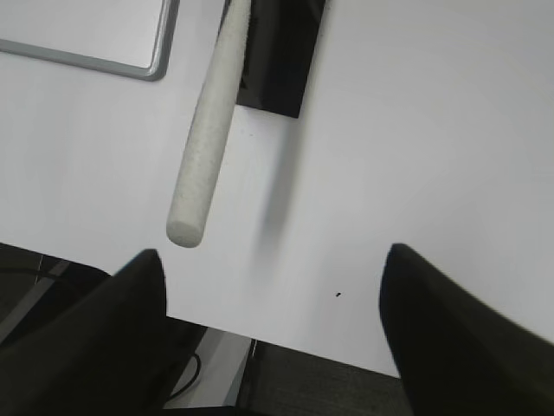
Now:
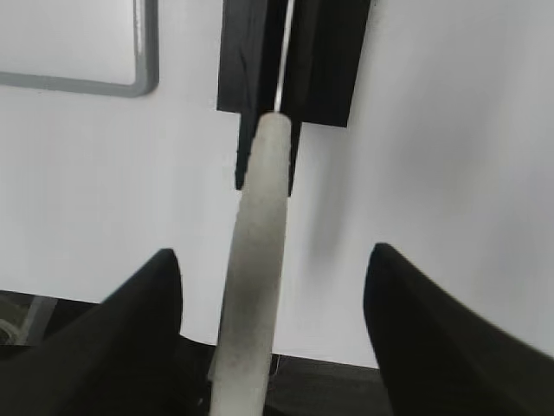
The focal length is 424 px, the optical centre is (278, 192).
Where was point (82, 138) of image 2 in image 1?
[97, 105]
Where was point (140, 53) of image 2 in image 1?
[158, 46]
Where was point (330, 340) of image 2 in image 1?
[270, 317]
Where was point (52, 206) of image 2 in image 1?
[54, 160]
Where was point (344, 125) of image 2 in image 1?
[296, 116]
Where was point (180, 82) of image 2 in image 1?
[181, 72]
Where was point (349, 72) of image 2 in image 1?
[302, 77]
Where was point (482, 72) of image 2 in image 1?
[393, 89]
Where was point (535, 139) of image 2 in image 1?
[433, 142]
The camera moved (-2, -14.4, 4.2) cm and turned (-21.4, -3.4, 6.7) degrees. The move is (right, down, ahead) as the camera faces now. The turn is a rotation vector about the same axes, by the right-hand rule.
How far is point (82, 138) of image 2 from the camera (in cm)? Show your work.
Match in image 1: (97, 105)
Lens distortion: small
Without the rotation = (97, 105) rotated by (21.4, 3.4, -6.7) degrees = (81, -53)
Parallax in y = -53 − 138 = -191 px
Pixels from centre = -53 − 192 = -245 px
Depth = (focal length × move down − pixels from centre × move ahead) ÷ parallax = (424 × (-14.4) − (-245) × 4.2) ÷ (-191) = (-6105.6 − (-1029)) ÷ (-191) = -5076.6 ÷ (-191) = 26.6 cm
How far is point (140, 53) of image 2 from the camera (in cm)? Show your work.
Match in image 1: (158, 46)
Lens distortion: small
Without the rotation = (158, 46) rotated by (21.4, 3.4, -6.7) degrees = (131, -144)
Parallax in y = -144 − 53 = -197 px
Pixels from centre = -144 − 192 = -336 px
Depth = (focal length × move down − pixels from centre × move ahead) ÷ parallax = (424 × (-14.4) − (-336) × 4.2) ÷ (-197) = (-6105.6 − (-1411.2)) ÷ (-197) = -4694.4 ÷ (-197) = 23.8 cm
